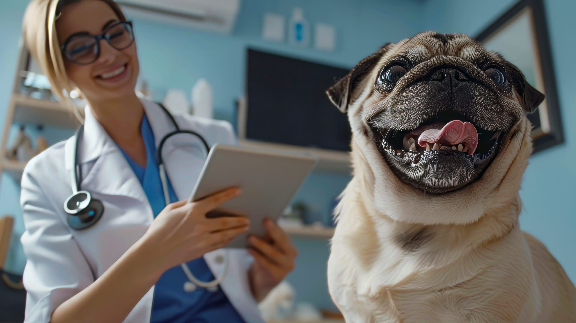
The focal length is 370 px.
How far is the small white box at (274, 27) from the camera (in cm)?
276.0
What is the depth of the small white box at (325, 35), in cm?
282.2
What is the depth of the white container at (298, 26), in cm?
276.2
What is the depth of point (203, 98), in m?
2.33
